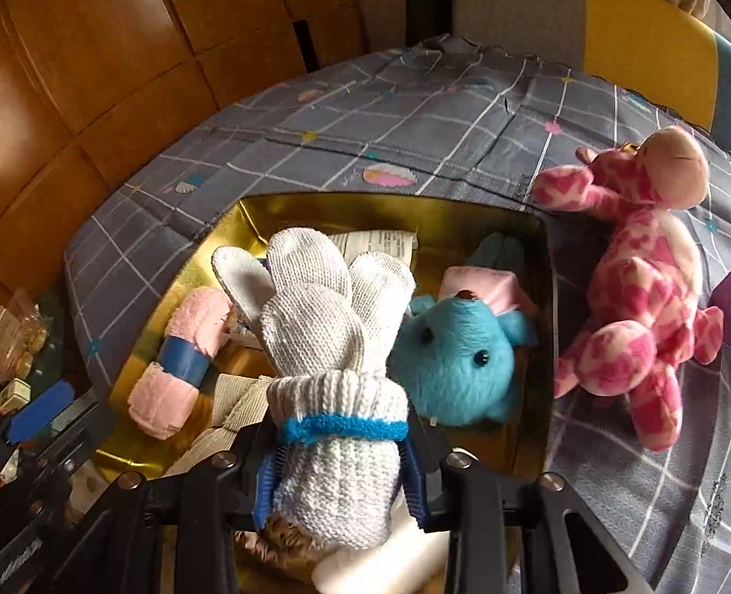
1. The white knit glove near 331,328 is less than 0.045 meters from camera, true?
No
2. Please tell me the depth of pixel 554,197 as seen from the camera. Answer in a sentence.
The estimated depth of pixel 554,197 from the camera is 0.186 meters.
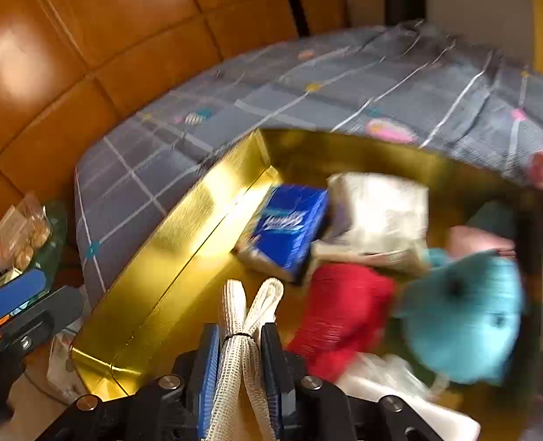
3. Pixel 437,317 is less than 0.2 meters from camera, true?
Yes
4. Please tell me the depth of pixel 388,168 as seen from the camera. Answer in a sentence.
The estimated depth of pixel 388,168 from the camera is 0.222 meters.
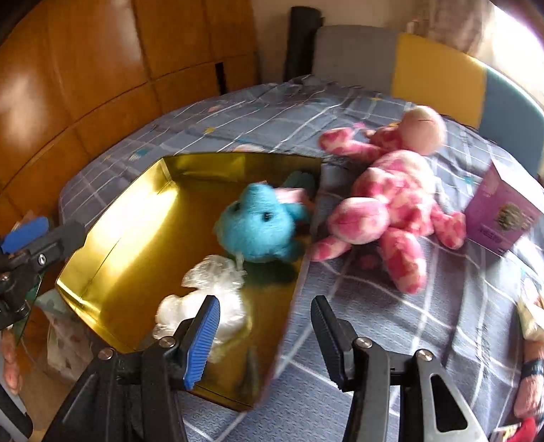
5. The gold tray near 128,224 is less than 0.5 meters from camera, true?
Yes
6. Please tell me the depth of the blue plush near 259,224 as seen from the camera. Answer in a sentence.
The estimated depth of the blue plush near 259,224 from the camera is 0.187 meters.
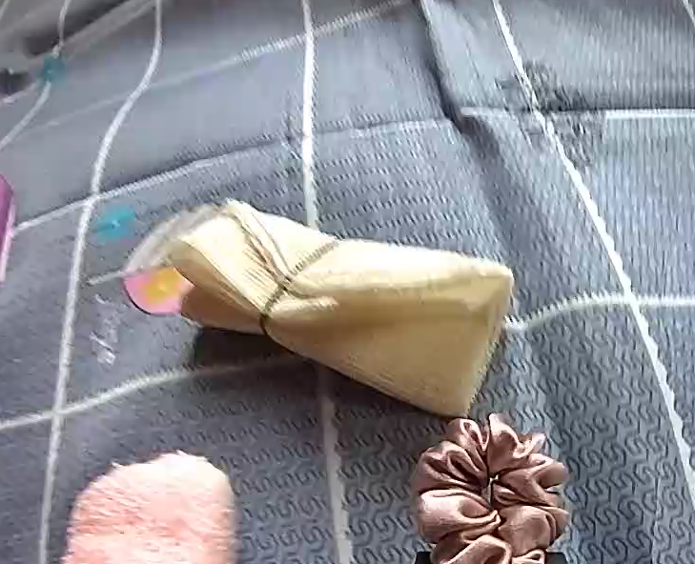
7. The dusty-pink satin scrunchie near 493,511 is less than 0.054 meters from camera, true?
No
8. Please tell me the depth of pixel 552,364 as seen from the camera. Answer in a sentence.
The estimated depth of pixel 552,364 from the camera is 0.168 meters.
